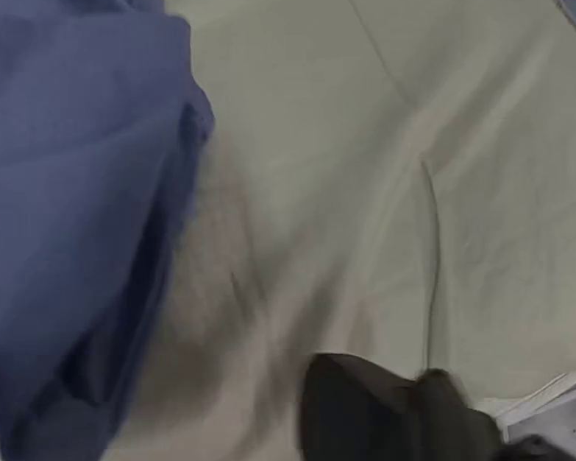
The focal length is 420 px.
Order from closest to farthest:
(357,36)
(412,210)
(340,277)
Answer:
(340,277)
(412,210)
(357,36)

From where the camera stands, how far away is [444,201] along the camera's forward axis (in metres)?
0.182

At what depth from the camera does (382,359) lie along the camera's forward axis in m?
0.150

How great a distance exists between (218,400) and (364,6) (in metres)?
0.218

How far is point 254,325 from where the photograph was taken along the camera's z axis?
141 millimetres

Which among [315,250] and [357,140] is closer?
[315,250]

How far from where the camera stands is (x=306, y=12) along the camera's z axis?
0.212 metres

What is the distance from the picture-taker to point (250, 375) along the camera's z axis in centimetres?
13.5

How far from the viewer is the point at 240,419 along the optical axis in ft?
0.426

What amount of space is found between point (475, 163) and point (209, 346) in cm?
14.9

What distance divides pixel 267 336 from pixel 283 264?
0.026 meters

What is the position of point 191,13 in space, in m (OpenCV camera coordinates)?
(-0.044, -0.111, 0.192)

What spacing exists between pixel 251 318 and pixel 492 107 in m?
0.177

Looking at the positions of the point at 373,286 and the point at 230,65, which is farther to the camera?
the point at 230,65

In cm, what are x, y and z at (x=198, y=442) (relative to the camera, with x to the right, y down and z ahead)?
(-2.3, 6.9, 12.4)

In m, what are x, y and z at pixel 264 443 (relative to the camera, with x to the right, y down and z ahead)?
(-0.003, 0.070, 0.131)

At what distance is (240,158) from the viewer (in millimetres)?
164

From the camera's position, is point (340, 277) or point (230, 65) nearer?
point (340, 277)

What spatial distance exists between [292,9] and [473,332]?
0.180m

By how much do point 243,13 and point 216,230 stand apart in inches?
4.87

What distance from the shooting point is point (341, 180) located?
17.2 cm

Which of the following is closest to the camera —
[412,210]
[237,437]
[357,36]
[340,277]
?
[237,437]

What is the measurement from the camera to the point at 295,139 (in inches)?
6.89
